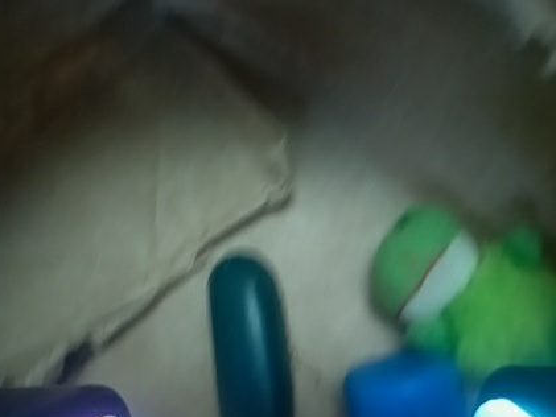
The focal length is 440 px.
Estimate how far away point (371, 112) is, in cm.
16.4
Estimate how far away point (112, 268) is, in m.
0.16
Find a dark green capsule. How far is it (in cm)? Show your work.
Pixel: (244, 302)
Endpoints: (216, 364), (288, 357)
Apparent span = √((288 - 216)² + (364 - 357)²) = 72 px
Actual span ≈ 2.5 cm
Distance = focal length · actual span / apparent span = 440 · 2.5 / 72 = 15.3 cm
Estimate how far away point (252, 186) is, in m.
0.17
